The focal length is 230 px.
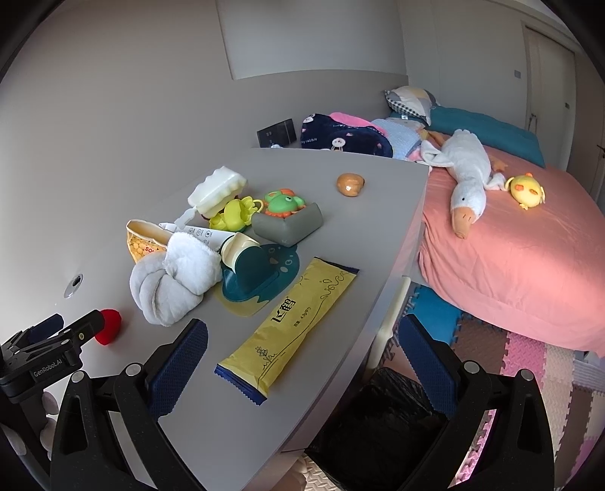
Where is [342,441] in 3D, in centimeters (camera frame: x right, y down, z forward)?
(13.1, 61.5, 57.0)

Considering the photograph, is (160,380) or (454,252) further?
(454,252)

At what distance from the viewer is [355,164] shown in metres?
0.412

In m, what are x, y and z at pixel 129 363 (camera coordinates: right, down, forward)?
(-0.180, 0.113, 0.171)

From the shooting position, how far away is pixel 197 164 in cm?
50.5

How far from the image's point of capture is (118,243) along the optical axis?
35.4 centimetres

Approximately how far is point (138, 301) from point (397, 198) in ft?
1.134

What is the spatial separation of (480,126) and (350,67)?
43.98 inches

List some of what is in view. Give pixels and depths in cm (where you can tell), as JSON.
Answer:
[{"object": "long yellow wrapper", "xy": [287, 325], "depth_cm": 17.0}, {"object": "green frog", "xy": [282, 204], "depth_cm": 28.6}, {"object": "teal holder", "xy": [257, 272], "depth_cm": 21.7}, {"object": "plush goose", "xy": [467, 178], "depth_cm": 70.5}, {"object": "pink bed", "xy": [529, 264]}, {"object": "black-lined trash bin", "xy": [378, 427], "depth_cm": 58.9}]

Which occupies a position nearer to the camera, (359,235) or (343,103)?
(359,235)

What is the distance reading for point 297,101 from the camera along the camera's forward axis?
0.707 meters

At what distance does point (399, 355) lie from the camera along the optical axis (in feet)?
2.710

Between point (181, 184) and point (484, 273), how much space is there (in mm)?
1018

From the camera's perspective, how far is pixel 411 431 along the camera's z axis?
545 millimetres

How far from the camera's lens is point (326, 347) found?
17.1 centimetres

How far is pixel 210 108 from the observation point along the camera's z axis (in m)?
0.467

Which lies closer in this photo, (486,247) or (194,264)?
(194,264)

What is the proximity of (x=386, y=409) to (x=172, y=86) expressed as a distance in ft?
3.666
